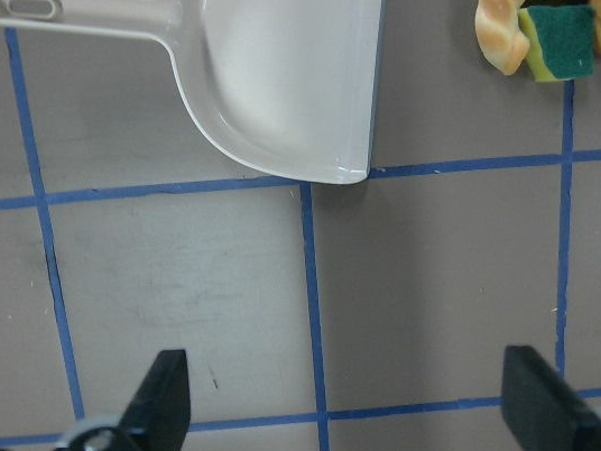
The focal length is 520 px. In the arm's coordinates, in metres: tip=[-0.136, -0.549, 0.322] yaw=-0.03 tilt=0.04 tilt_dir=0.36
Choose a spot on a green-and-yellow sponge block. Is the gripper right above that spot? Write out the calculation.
Green-and-yellow sponge block: at (561, 31)
Spot straight below the gripper: (315, 198)
Offset right in the image ≈ 0.201 m
Offset up in the image ≈ 0.138 m
Image right, in the arm's axes = (cos(yaw), sin(yaw)) = (cos(-0.03), sin(-0.03)) = (1.000, -0.030)
Image up, in the arm's axes = (-sin(yaw), cos(yaw)) = (0.030, 1.000)
Move = offset right × image right + offset up × image up = 0.201 × (1.000, -0.030) + 0.138 × (0.030, 1.000) = (0.205, 0.132) m
New position = tip + move = (-0.136, -0.549) + (0.205, 0.132) = (0.069, -0.417) m
Distance to move = √(0.205² + 0.132²) = 0.244 m
Lined up (within 0.02 m)? 0.244 ≥ 0.02, so no
